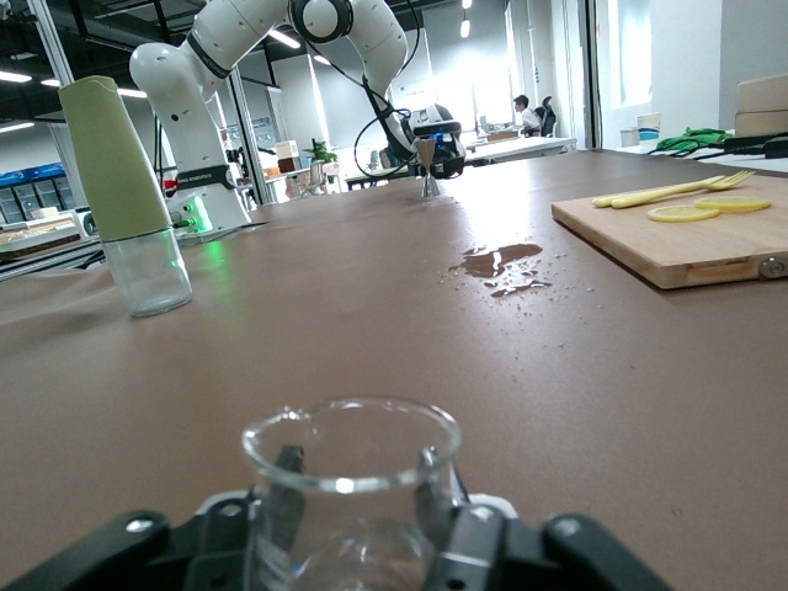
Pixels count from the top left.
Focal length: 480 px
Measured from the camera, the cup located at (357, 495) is 130 millimeters away.
